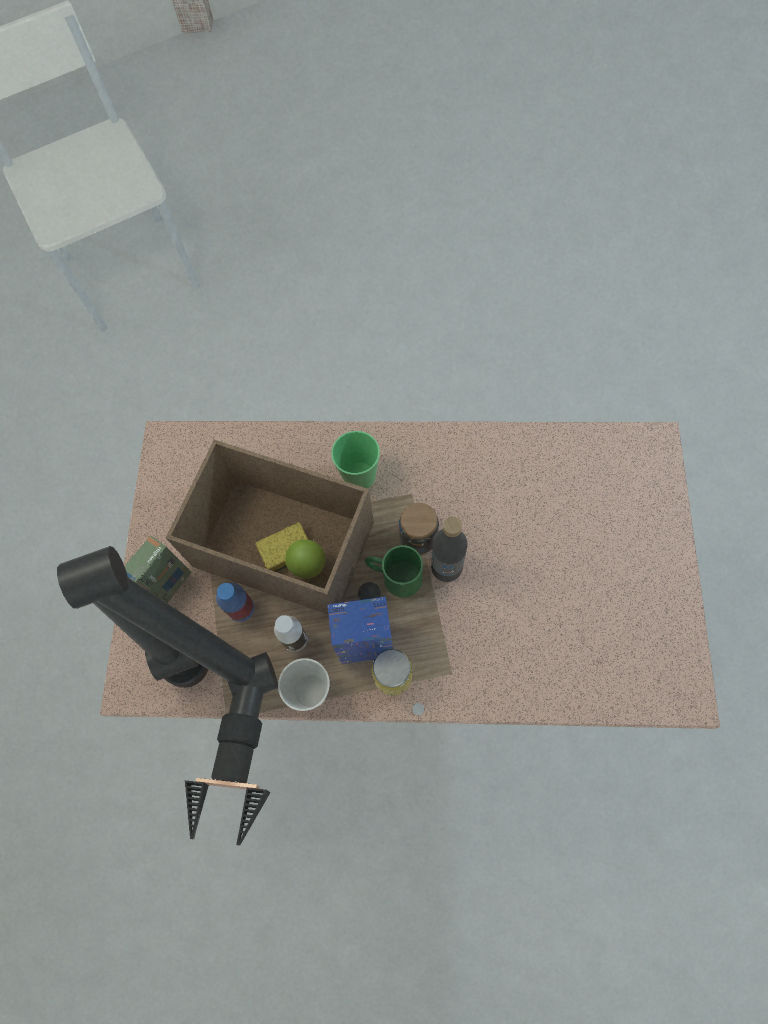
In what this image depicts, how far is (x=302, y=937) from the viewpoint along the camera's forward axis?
2007mm

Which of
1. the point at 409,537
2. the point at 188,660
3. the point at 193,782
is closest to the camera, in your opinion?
the point at 193,782

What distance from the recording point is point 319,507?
145.1 cm

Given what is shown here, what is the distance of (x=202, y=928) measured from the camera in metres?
2.024

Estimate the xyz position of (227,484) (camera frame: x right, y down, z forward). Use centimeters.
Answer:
(-30.7, -5.4, 144.4)

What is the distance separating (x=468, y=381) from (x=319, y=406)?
1.760ft

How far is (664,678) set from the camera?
131.6 cm

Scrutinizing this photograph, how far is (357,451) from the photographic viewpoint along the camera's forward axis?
1.453 metres

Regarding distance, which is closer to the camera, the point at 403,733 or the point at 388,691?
the point at 388,691

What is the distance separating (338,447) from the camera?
1.406 metres

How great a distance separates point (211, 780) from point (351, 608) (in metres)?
0.346

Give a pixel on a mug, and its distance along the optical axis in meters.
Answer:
[400,570], 1.403 meters

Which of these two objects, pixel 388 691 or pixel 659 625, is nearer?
pixel 388 691

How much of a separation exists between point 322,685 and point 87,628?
1.314 m

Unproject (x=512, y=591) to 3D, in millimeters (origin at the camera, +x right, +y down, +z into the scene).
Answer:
(241, 149, 1384)

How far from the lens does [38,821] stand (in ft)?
7.022

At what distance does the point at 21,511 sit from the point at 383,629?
1.808 metres

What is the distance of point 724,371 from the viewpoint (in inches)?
102.18
